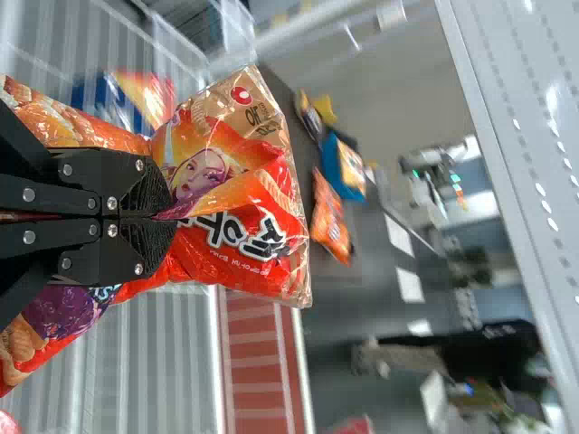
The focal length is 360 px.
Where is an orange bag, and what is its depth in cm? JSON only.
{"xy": [328, 230], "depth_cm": 123.3}
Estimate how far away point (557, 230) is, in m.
0.285
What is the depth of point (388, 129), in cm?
187.5
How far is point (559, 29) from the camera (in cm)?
32.8
